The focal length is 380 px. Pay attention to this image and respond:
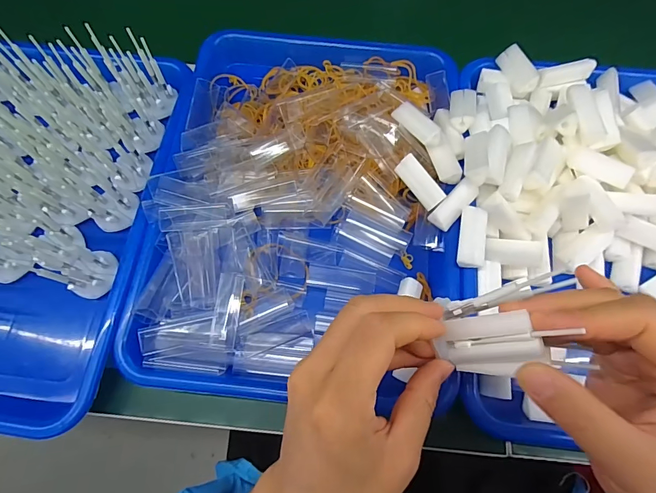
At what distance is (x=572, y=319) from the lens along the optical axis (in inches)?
6.48

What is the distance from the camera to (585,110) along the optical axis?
29.6 cm

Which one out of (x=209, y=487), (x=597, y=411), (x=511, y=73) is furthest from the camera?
(x=511, y=73)

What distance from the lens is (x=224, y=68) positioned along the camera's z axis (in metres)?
0.38

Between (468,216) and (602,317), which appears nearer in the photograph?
(602,317)

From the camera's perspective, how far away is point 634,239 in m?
0.31

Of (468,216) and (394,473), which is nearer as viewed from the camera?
(394,473)

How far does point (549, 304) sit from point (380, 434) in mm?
100

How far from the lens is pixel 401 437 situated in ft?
0.59

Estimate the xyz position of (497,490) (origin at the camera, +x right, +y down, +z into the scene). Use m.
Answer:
(0.167, 0.239, 0.370)

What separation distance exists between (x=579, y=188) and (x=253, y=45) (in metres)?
0.32

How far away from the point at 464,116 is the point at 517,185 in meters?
0.07

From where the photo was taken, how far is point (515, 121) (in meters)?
0.32

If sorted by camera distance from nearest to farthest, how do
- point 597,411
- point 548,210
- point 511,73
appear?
point 597,411 → point 548,210 → point 511,73

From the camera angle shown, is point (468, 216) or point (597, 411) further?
point (468, 216)

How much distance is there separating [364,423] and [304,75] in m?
0.33

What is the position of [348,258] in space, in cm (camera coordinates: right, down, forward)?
(1.7, 1.0, 31.6)

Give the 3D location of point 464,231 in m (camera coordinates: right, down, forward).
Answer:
(0.103, -0.012, 0.284)

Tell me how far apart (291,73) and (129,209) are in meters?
0.20

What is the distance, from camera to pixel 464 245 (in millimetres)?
280

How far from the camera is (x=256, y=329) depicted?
0.944 feet

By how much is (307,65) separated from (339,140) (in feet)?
0.34

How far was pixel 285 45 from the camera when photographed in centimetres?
37.9
